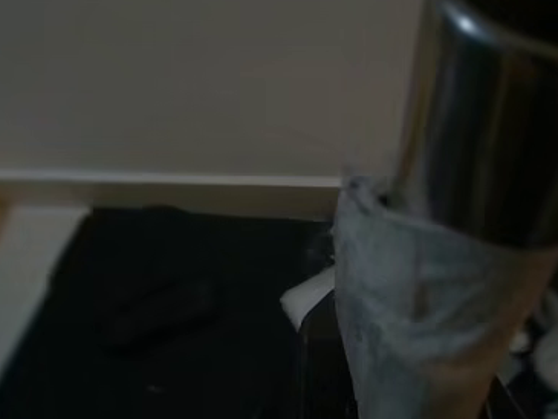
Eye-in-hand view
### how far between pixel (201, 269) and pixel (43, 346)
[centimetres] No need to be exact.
about 24 cm

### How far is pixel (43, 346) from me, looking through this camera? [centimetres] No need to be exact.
about 87 cm

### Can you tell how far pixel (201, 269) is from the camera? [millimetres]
about 862 mm

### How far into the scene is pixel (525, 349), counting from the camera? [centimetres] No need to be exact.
about 62 cm

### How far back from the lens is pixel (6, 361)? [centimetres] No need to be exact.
about 88 cm

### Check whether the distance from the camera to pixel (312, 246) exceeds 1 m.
no

